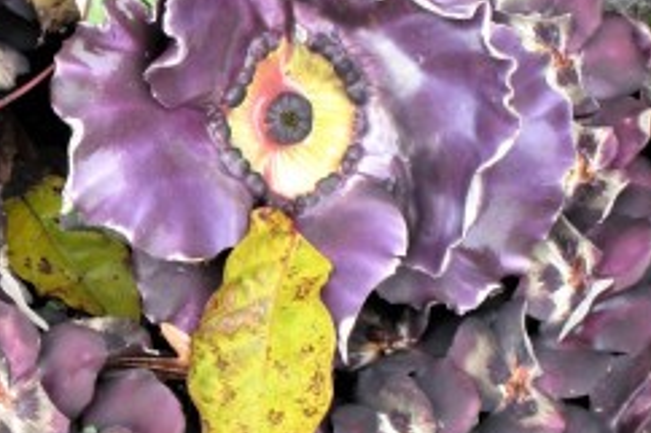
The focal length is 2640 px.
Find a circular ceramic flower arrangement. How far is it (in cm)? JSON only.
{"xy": [170, 192], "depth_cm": 67.4}
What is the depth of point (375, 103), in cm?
67.8
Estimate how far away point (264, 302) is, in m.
0.673
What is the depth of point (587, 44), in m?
0.755
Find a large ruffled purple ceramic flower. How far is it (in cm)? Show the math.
Location: (324, 92)
Edges: (82, 28), (571, 157)
Size in the image = sqrt((571 - 82)^2 + (157 - 28)^2) = 506 px
True size ≈ 12.9 cm
Distance = focal length * true size / size in the image = 2640 * 12.9 / 506 = 67.3 cm
